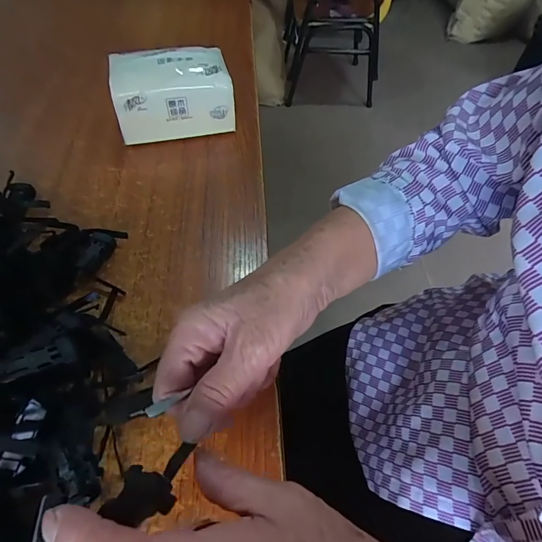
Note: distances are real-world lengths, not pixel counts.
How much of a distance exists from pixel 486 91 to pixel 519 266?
174mm

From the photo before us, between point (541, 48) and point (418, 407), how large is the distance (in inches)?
56.00

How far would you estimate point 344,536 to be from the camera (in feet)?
0.53

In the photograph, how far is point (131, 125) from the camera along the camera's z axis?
0.43m

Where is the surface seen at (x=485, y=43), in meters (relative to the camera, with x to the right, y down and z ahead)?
(1.012, -1.073, 1.769)

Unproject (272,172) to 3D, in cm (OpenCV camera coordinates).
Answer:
(0.6, -46.0, 174.5)

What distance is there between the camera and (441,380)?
12.24 inches

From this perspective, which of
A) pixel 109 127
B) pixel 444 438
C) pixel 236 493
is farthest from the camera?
pixel 109 127

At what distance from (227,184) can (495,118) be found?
0.26m

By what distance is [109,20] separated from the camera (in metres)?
0.82

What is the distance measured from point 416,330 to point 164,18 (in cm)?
73.8

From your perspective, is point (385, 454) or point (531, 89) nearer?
point (531, 89)

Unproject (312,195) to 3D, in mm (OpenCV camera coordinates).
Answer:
(206, -374, 1869)

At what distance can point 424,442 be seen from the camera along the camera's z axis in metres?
0.30

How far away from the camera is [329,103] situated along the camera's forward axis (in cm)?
155.5

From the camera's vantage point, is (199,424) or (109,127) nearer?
(199,424)

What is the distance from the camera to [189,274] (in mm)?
348

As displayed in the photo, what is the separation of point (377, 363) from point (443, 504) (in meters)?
0.15

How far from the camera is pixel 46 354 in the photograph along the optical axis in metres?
0.23

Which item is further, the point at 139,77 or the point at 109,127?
the point at 109,127

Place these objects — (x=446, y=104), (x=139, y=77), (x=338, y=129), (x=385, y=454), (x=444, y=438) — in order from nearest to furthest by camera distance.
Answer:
1. (x=444, y=438)
2. (x=385, y=454)
3. (x=139, y=77)
4. (x=338, y=129)
5. (x=446, y=104)

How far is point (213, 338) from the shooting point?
0.687 ft

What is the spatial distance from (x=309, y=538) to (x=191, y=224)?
292 mm
